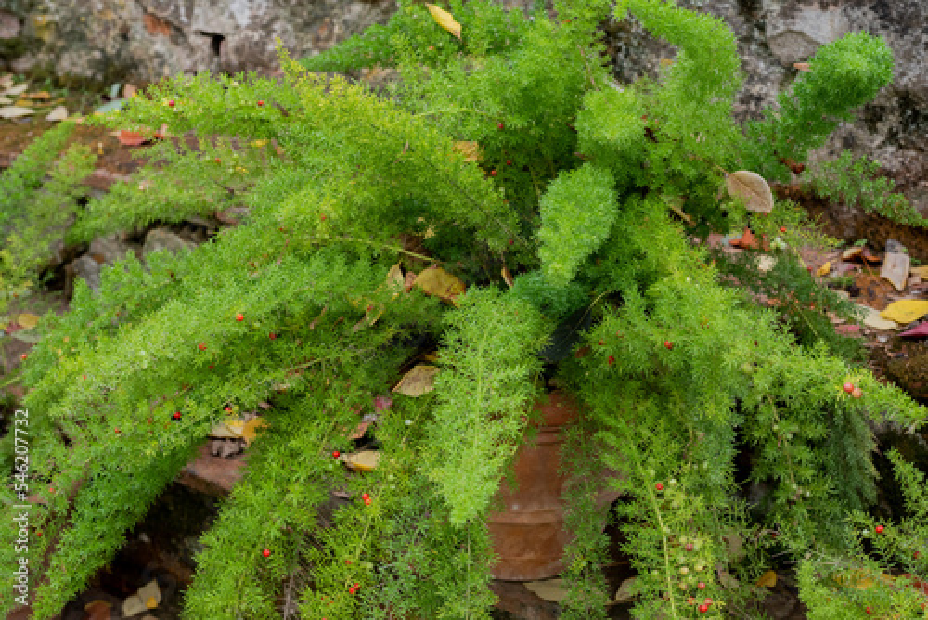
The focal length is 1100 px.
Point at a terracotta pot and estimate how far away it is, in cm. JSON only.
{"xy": [535, 502], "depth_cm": 103.0}
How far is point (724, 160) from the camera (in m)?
0.92
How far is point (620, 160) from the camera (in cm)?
92.3
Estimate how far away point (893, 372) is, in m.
1.08
